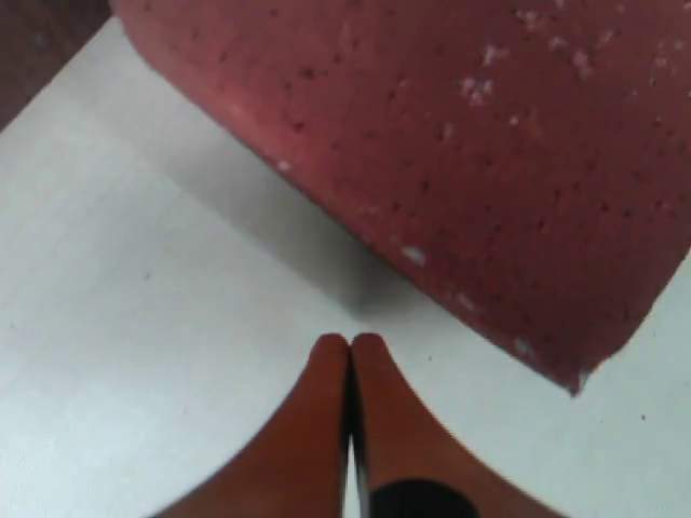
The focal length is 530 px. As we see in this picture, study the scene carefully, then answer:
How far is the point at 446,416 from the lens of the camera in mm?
163

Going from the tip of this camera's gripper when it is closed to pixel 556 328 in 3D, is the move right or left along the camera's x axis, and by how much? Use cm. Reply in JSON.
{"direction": "right", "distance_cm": 4.2}

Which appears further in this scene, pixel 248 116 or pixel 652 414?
pixel 652 414

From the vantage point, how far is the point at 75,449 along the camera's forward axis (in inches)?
5.34

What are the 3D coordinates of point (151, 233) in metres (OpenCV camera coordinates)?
(-0.049, 0.000, 0.136)

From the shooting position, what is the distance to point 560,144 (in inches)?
4.19

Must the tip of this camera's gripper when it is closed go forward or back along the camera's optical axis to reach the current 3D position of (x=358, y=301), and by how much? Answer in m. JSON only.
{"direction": "forward", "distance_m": 0.033}

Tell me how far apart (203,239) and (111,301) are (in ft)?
0.09

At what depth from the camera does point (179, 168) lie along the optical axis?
13.7cm

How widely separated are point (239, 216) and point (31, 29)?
62 mm

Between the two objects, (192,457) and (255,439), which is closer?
(255,439)

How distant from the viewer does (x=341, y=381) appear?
0.306 ft

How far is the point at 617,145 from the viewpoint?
0.11 metres

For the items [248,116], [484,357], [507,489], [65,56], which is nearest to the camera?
[507,489]

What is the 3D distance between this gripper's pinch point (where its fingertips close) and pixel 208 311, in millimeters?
45

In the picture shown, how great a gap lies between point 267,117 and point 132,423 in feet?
0.29

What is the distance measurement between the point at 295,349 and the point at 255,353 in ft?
0.04

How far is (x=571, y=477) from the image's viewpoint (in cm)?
17.8

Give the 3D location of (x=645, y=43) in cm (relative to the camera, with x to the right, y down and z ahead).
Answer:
(6.0, -3.8, 10.8)

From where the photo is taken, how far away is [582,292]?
111 mm

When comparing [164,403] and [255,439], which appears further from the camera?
[164,403]

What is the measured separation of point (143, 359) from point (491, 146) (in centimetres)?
10.1

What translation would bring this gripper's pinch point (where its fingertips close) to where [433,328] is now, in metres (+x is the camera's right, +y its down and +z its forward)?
(0.025, -0.004, 0.040)

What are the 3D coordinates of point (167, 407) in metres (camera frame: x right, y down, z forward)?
(-0.046, 0.045, 0.141)

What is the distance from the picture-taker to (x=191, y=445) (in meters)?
0.14

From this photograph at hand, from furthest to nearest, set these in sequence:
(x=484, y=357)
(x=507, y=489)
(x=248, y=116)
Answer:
(x=484, y=357) → (x=248, y=116) → (x=507, y=489)

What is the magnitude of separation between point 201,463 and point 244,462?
0.280 feet
